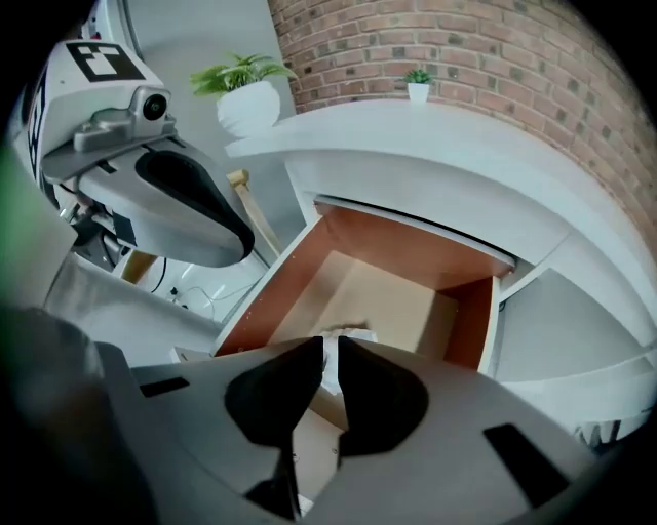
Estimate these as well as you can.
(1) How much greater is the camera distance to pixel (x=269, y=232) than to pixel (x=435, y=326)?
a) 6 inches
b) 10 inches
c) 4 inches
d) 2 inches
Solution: a) 6 inches
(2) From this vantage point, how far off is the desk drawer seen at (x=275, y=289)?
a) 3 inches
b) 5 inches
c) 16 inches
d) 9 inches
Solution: d) 9 inches
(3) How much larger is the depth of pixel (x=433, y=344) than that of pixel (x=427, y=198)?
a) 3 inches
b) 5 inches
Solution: a) 3 inches
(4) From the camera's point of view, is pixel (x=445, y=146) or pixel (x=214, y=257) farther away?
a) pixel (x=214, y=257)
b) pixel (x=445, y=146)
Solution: a) pixel (x=214, y=257)
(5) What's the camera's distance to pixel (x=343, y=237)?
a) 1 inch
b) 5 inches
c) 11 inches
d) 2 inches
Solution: c) 11 inches
